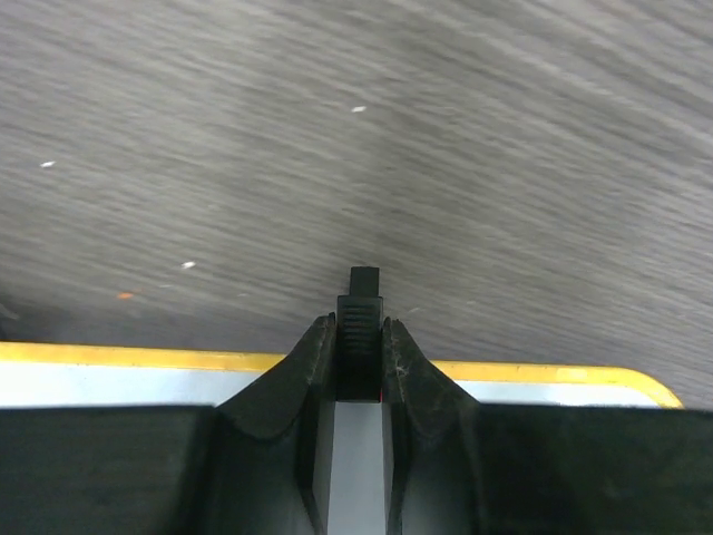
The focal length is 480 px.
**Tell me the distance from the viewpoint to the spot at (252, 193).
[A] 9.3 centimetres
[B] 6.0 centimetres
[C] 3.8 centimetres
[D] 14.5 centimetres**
D

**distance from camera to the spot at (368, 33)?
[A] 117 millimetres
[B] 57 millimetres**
A

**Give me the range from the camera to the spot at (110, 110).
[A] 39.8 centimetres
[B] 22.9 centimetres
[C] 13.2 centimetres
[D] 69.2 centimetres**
C

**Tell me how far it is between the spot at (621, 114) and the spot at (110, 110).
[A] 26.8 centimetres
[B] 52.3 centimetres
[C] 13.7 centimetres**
C

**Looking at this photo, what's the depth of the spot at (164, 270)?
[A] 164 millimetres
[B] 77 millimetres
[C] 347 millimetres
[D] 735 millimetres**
A

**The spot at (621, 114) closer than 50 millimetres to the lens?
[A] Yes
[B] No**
B

